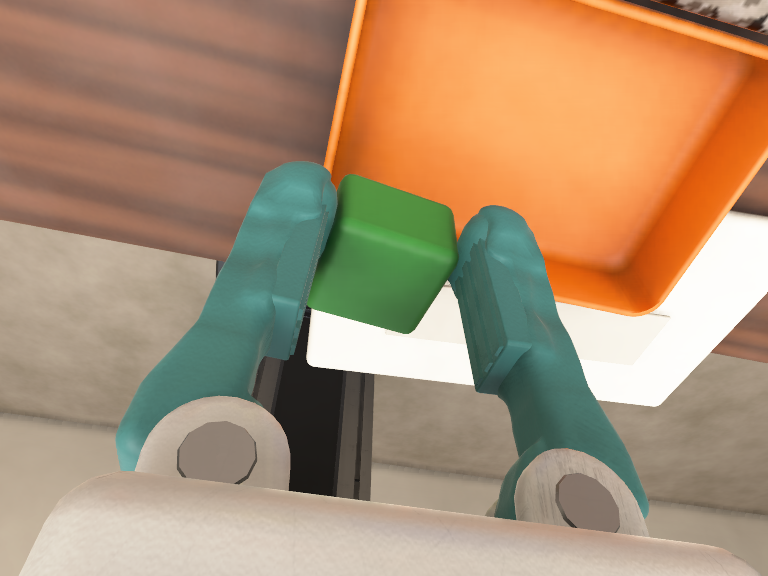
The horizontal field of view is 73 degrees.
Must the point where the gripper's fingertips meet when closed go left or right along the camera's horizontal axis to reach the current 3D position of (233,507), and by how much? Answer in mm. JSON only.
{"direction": "left", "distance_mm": 16}

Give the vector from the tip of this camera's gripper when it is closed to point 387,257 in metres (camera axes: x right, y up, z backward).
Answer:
(-0.002, -0.008, 0.007)

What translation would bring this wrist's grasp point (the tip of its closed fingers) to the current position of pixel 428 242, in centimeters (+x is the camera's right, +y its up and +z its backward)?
(0.7, -0.4, 0.6)

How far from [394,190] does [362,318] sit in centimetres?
3.3

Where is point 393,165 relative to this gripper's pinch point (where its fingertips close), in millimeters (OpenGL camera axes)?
(1, 34, -80)

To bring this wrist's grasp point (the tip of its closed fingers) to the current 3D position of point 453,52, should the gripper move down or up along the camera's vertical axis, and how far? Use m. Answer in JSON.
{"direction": "up", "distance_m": 0.067}

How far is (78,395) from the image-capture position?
163.3 centimetres

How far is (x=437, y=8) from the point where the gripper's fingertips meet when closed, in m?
0.093

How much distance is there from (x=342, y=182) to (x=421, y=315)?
0.124 ft

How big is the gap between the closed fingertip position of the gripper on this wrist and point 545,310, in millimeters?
40

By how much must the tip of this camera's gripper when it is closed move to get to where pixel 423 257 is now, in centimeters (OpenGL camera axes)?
(0.6, -0.8, 0.7)

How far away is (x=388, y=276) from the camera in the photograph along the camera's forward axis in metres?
0.120

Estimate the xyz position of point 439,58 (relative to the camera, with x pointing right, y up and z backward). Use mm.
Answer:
(19, 80, -180)

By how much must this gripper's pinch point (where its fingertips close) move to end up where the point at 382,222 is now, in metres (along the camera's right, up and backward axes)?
(-0.003, 0.000, 0.008)

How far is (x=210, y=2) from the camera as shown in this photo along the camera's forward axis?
17.5cm

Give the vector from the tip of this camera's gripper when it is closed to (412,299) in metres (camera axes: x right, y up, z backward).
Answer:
(0.004, -0.017, -0.003)

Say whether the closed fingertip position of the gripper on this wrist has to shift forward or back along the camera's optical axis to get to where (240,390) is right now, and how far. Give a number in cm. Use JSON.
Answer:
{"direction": "back", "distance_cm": 4.8}

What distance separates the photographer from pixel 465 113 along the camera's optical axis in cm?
19.1

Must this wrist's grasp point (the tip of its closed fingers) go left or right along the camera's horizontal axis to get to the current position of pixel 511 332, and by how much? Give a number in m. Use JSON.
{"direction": "right", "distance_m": 0.020}

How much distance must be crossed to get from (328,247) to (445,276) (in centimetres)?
2.8
